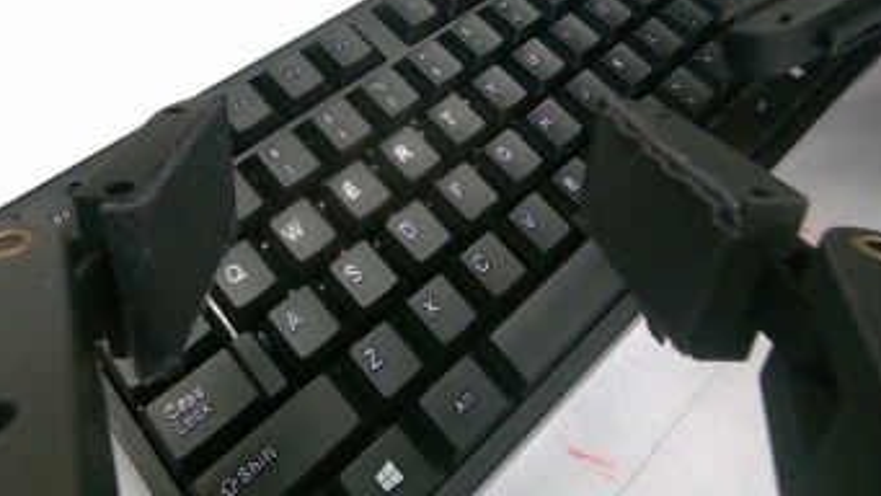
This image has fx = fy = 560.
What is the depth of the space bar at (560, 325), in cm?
13.8
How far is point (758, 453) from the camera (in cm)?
14.9
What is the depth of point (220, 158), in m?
0.11
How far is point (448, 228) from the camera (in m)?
0.15
